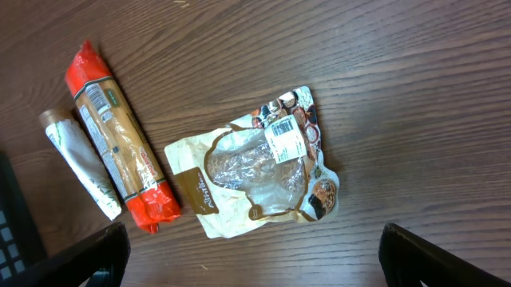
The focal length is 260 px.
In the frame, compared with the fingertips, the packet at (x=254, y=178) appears higher.
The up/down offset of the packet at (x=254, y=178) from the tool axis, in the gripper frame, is 10.3 cm down.
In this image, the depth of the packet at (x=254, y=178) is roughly 32.2 cm.
